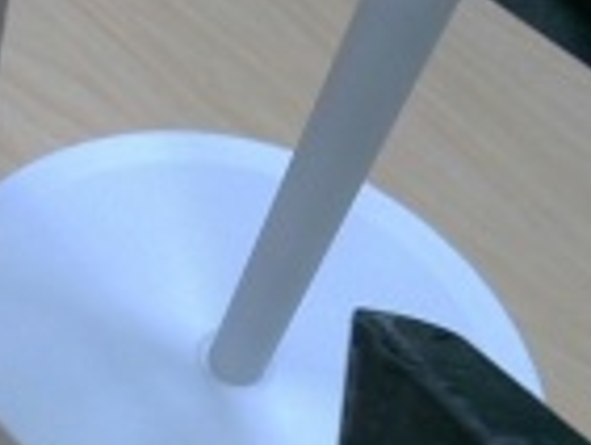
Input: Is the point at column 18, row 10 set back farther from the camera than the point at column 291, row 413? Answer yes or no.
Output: yes
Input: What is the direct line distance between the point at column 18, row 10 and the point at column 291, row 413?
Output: I get 0.224 metres.
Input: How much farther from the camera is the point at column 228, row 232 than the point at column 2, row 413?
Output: It's 0.076 metres deeper.
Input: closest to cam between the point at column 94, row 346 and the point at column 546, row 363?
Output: The closer one is the point at column 94, row 346.
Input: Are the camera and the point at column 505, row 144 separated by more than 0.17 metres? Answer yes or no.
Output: yes
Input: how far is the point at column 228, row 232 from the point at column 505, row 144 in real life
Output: My estimate is 0.155 metres.
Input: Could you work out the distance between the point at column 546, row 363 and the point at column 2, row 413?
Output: Close to 0.198 metres.
